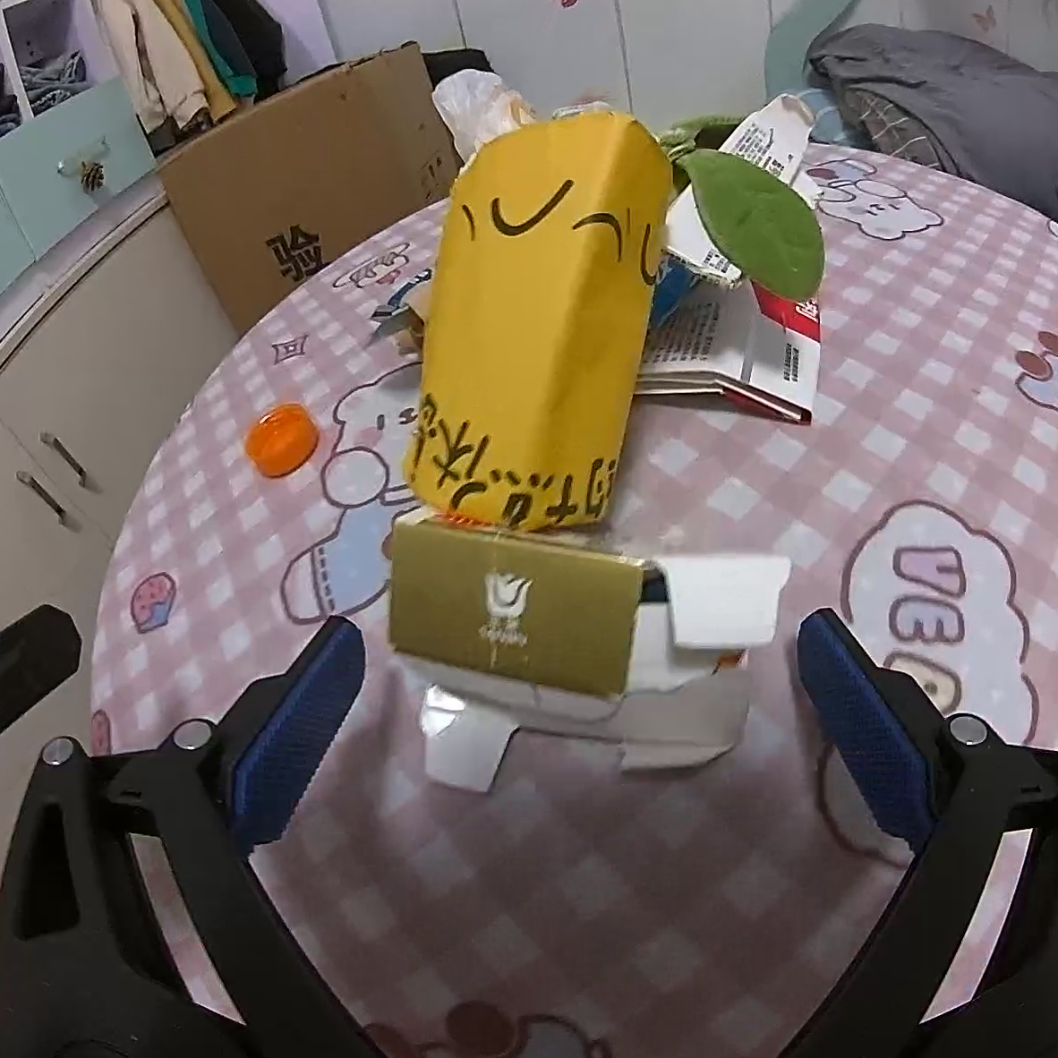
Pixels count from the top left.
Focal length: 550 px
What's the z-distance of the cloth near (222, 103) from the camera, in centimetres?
74.7cm or so.

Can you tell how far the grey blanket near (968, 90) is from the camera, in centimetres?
Around 65.7cm.

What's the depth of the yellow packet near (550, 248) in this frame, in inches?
About 4.0in from the camera.

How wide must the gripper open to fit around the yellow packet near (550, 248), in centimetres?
Something like 4.8cm.

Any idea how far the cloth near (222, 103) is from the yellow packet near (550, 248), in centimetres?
I get 117.1cm.

